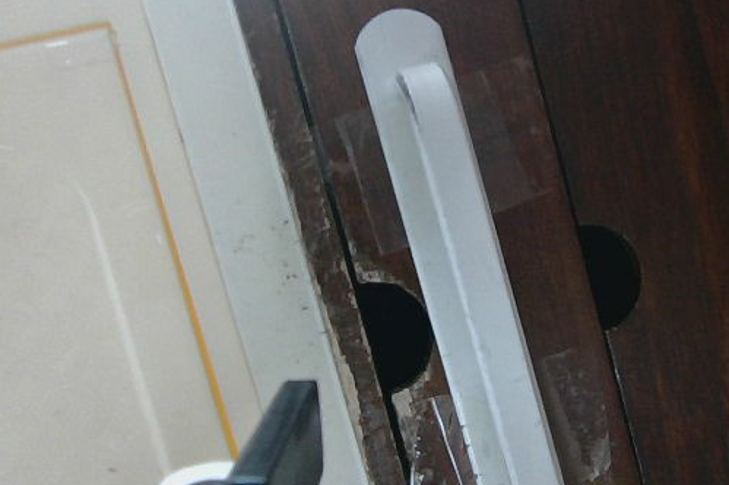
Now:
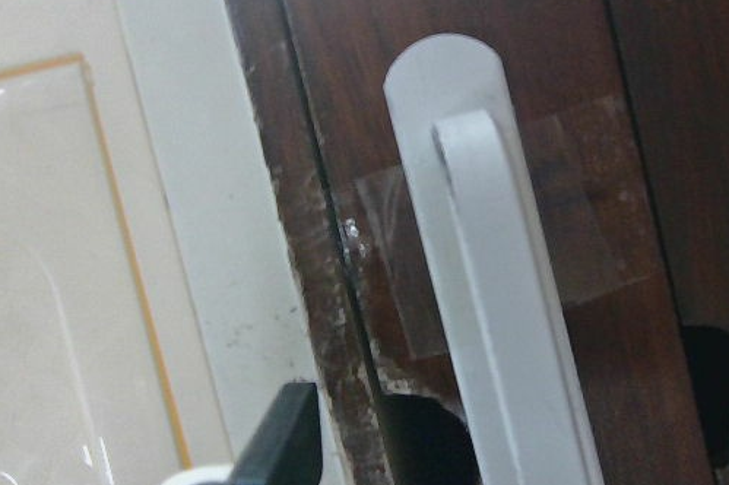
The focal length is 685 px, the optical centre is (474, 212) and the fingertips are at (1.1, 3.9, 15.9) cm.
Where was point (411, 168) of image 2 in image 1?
[377, 109]
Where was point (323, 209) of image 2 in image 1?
[310, 141]
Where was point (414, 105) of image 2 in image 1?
[378, 62]
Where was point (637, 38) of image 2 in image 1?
[539, 14]
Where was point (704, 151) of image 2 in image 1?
[590, 97]
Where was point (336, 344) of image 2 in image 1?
[323, 244]
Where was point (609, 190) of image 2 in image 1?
[523, 126]
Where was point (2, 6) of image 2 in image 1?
out of view
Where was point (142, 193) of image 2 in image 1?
[162, 132]
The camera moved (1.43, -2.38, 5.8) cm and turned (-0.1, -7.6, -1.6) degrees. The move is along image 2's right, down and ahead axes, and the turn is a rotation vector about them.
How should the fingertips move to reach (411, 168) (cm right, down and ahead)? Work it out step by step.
In image 1: (377, 109)
Lens distortion: small
Corrected for the turn = (377, 109) rotated by (0.1, 7.6, 1.6) degrees = (471, 107)
Shift in y = 107 - 168 = -61 px
Pixels from centre = 107 - 212 = -105 px
Depth = (focal length * move down - pixels from centre * move ahead) / shift = (685 * (-2.38) - (-105) * 5.8) / (-61) = (-1630.3 - (-609)) / (-61) = -1021.3 / (-61) = 16.7 cm
Right of the camera = (x - centre x) * depth / focal length = (411 - 474) * 16.7 / 685 = -1.5 cm
Down from the camera = (y - centre y) * depth / focal length = (168 - 212) * 16.7 / 685 = -1.1 cm
Offset = (right, down, depth) - fingertips = (-1.5, -1.1, 16.7) - (1.1, 3.9, 15.9) = (-2.6, -5.0, 0.8) cm
Between the fingers? no
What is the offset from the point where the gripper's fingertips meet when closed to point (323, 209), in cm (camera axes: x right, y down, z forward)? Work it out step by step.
In image 1: (310, 141)
Lens distortion: small
Corrected for the turn = (310, 141) rotated by (0.1, 7.6, 1.6) degrees = (406, 138)
Shift in x = 406 - 323 = 83 px
Pixels from centre = 406 - 474 = -68 px
Depth = (focal length * move right - pixels from centre * move ahead) / shift = (685 * 1.43 - (-68) * 5.8) / 83 = (979.55 - (-394.4)) / 83 = 1373.95 / 83 = 16.6 cm
Right of the camera = (x - centre x) * depth / focal length = (323 - 474) * 16.6 / 685 = -3.7 cm
Down from the camera = (y - centre y) * depth / focal length = (209 - 212) * 16.6 / 685 = -0.1 cm
Offset = (right, down, depth) - fingertips = (-3.7, -0.1, 16.6) - (1.1, 3.9, 15.9) = (-4.8, -4.0, 0.7) cm
Between the fingers? no
